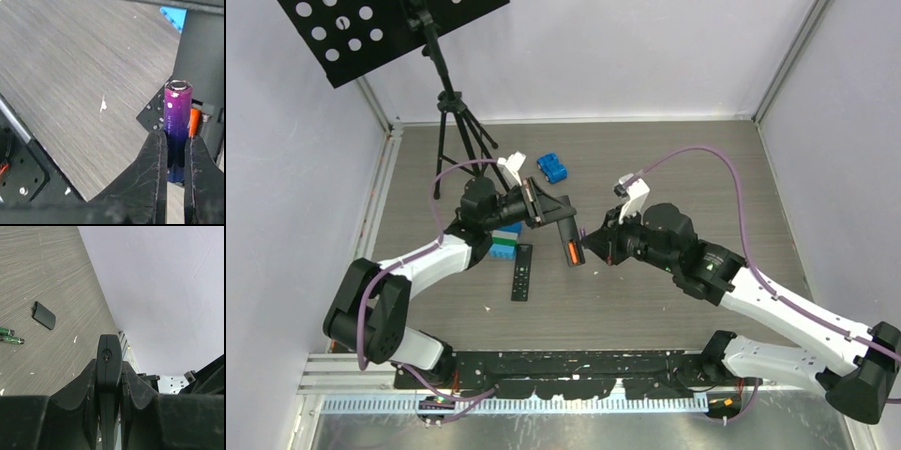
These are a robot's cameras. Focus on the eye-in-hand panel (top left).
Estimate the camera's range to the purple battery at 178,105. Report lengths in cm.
13.2 cm.

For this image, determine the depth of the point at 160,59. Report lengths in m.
0.451 m.

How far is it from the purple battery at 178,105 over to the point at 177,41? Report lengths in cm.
32.7 cm.

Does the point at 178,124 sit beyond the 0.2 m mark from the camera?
No.

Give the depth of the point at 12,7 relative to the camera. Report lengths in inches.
25.5 in.

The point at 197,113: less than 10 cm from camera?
No.

